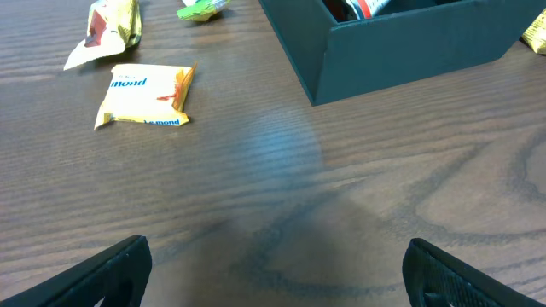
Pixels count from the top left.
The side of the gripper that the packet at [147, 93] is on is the left.
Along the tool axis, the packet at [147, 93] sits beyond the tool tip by 144 millimetres.
